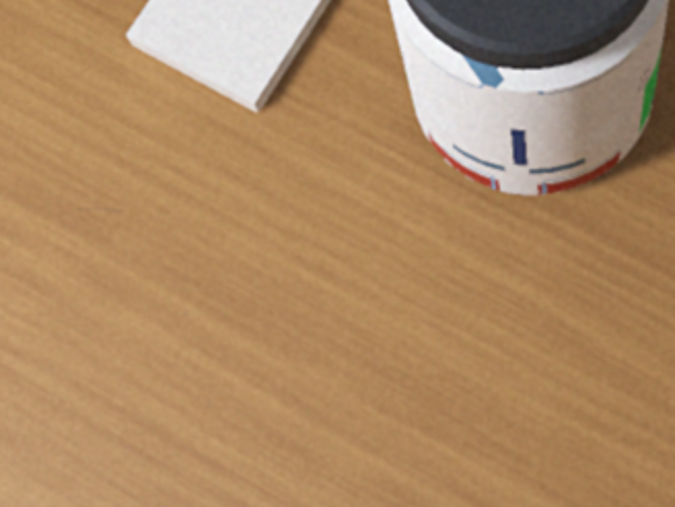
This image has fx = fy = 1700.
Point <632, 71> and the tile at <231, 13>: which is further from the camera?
tile at <231, 13>
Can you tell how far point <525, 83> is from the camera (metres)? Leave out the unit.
0.44
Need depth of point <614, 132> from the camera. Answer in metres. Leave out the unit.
0.49
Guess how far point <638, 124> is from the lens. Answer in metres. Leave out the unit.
0.51
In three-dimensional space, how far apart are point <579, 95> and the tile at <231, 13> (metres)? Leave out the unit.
0.15
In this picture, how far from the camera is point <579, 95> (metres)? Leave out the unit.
0.45
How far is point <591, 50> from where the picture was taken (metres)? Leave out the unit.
0.43
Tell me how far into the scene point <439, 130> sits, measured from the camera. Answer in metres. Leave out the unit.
0.50
